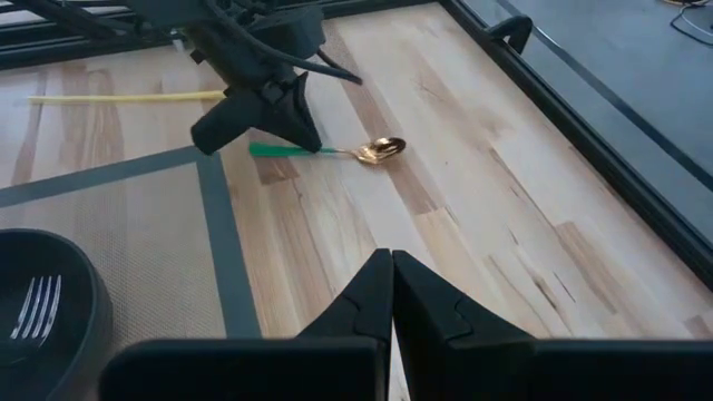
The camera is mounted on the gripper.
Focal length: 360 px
**Question:** By how much does the camera's distance to the point at [690, 72] exceed its distance to the long yellow stick at [123, 99] in millimetres?
**Answer:** 1754 mm

**Question:** Of the point at [673, 37] and the thin green handle at [292, 149], which sits deeper in the scene?
**Answer:** The point at [673, 37]

**Question:** The point at [555, 199] is further than the point at [263, 295] by how much in millimetres?
**Answer:** 70 mm

